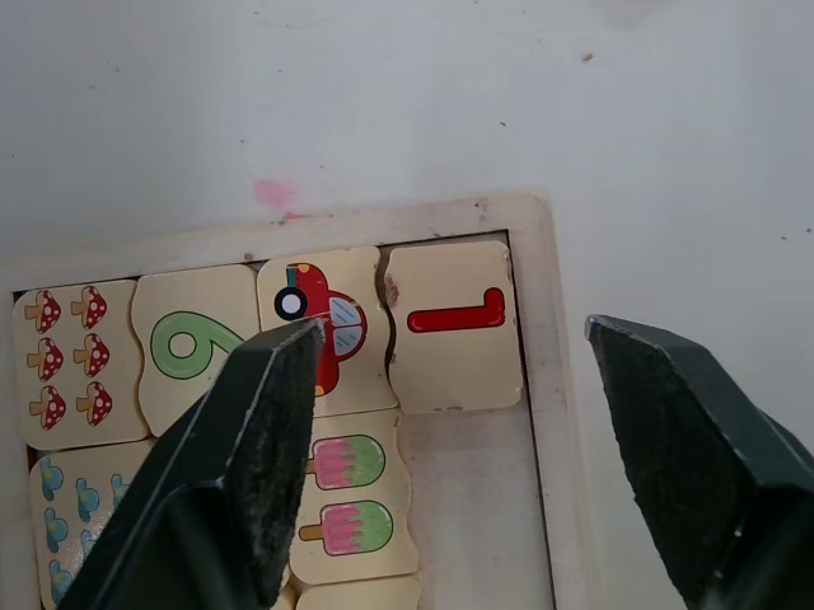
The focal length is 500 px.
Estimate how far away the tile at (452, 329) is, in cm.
10.5
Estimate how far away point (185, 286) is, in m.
0.109
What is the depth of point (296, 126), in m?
0.112
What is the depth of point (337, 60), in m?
0.112
